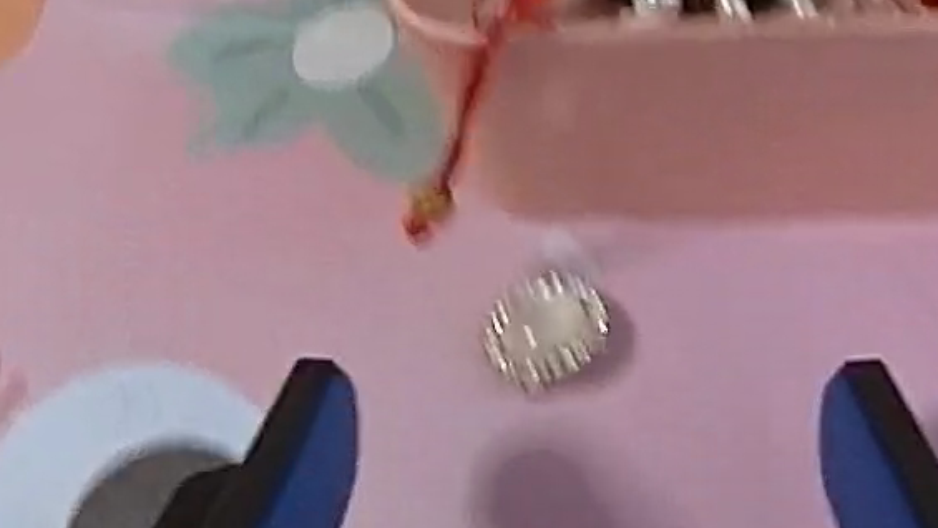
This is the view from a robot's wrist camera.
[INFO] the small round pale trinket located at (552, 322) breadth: 20 millimetres.
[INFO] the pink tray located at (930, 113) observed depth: 137 millimetres.
